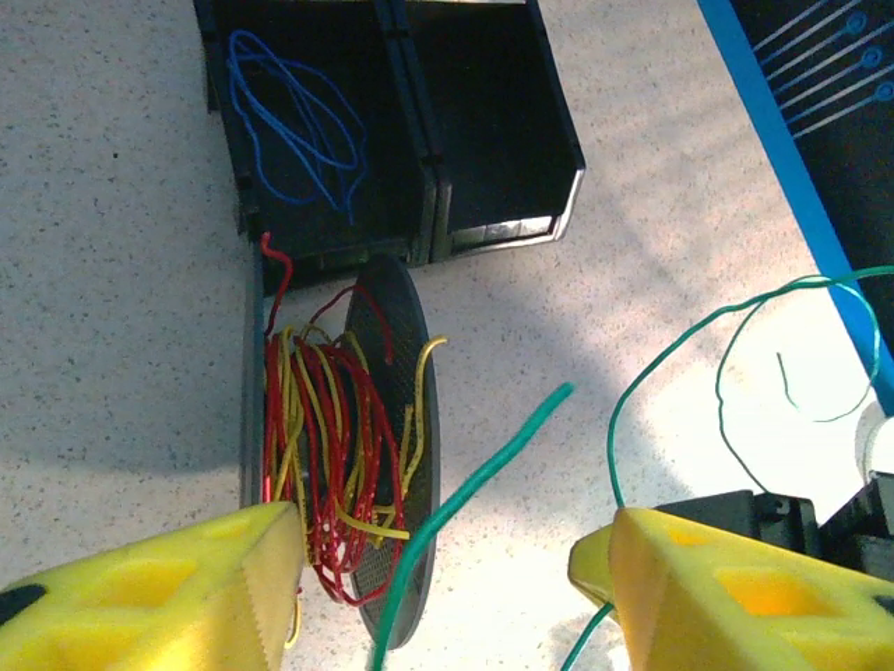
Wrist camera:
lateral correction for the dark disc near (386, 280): left
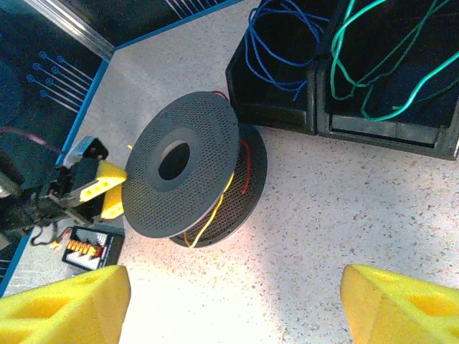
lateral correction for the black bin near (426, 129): right
